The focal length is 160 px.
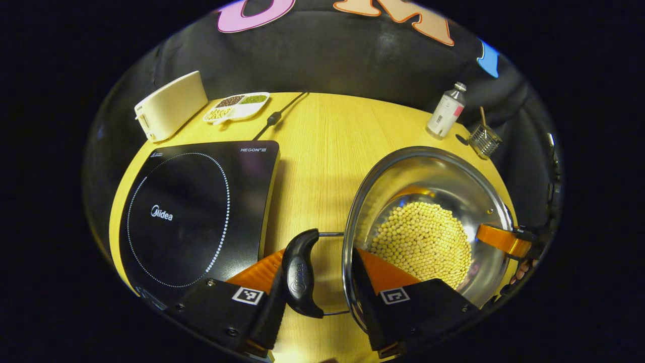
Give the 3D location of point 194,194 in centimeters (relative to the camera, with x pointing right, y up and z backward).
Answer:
(-14.4, -1.3, -13.8)

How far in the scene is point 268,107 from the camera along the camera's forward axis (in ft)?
1.082

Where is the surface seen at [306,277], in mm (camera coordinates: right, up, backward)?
(-11, -67, -86)

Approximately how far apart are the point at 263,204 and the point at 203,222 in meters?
0.068

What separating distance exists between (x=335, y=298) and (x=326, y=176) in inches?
7.03

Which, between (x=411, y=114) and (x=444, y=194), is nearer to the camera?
(x=444, y=194)

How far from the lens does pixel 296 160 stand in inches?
9.34

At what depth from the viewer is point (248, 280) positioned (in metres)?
0.076

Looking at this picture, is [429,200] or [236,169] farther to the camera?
[429,200]

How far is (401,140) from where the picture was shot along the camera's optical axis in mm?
294

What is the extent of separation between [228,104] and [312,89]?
239mm

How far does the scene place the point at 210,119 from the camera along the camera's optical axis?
0.906 feet

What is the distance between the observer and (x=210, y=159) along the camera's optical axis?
16.7cm

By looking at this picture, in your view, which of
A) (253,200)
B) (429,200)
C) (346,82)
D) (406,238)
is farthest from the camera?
(346,82)

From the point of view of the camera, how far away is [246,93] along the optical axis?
383 mm

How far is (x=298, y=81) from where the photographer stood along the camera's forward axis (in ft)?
1.201

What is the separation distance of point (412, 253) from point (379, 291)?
117mm

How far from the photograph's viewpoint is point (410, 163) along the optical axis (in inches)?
5.90

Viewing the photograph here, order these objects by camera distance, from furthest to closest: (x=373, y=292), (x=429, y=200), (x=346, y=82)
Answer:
(x=346, y=82)
(x=429, y=200)
(x=373, y=292)

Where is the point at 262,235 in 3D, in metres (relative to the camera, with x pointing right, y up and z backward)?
(-0.053, -0.052, -0.129)

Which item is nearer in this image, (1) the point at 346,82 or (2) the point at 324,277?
(2) the point at 324,277

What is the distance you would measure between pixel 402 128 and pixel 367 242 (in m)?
0.305

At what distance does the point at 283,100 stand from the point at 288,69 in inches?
4.34
